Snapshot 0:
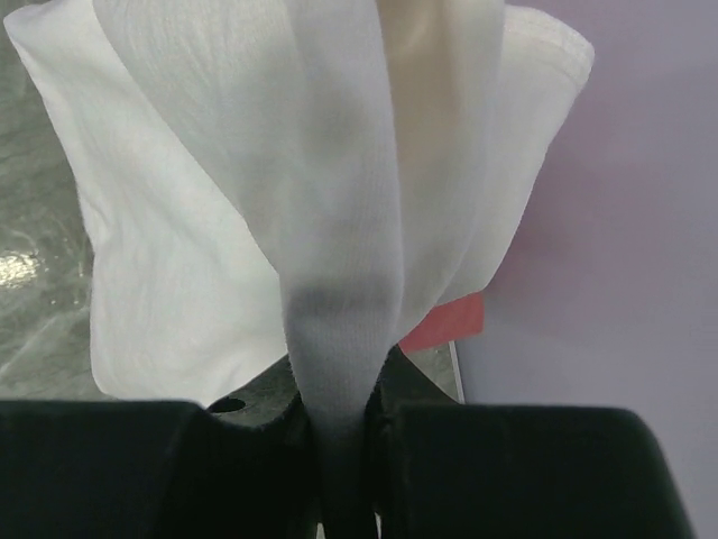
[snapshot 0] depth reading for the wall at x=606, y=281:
11.0in
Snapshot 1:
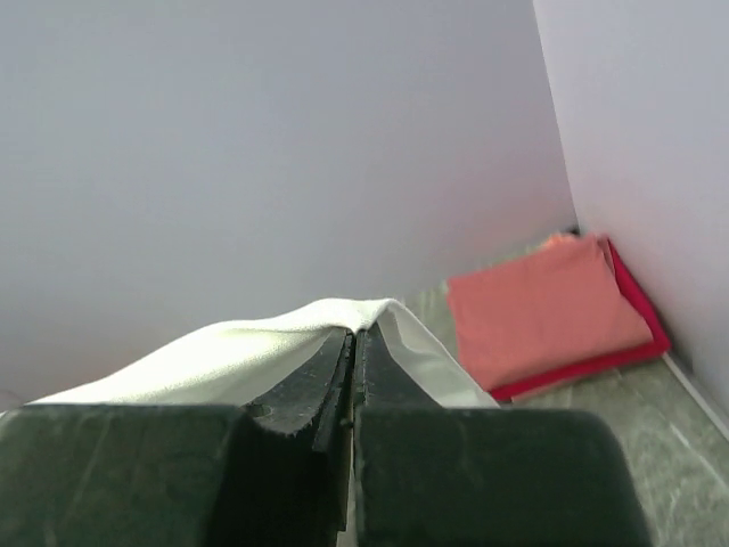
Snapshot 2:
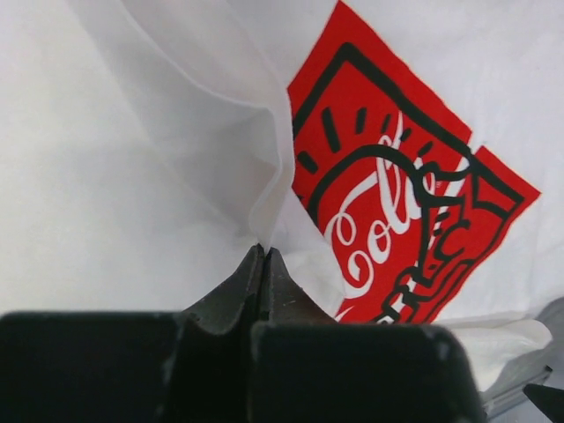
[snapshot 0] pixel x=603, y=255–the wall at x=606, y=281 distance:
0.7in
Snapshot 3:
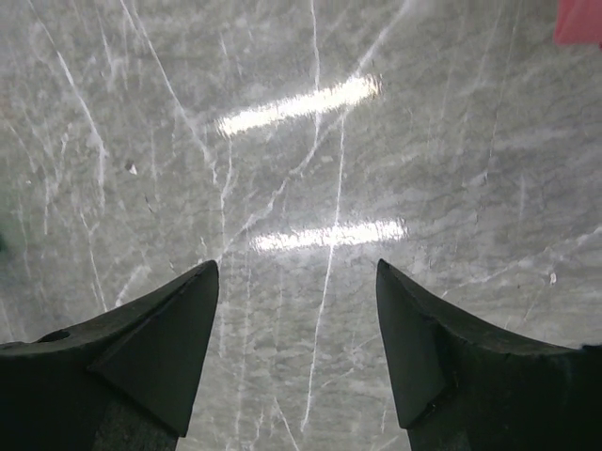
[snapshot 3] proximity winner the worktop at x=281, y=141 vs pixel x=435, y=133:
pixel x=435, y=133
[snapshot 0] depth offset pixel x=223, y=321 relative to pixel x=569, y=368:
-3.8in
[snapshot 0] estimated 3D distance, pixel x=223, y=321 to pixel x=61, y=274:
6.1in
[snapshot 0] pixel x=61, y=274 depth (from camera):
11.9in
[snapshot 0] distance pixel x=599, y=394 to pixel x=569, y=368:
1.1in
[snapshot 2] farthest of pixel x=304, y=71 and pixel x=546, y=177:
pixel x=546, y=177
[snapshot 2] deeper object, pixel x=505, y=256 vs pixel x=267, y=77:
pixel x=505, y=256
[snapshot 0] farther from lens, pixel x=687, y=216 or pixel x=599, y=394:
pixel x=599, y=394
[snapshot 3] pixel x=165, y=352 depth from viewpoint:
3.7in
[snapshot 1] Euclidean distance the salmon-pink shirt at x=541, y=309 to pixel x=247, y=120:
19.8in
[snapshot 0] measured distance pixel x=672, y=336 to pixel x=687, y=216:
2.8in
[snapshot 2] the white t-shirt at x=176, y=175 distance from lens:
6.0in
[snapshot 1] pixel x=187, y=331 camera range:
34.6in
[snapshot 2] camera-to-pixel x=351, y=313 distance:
10.4in
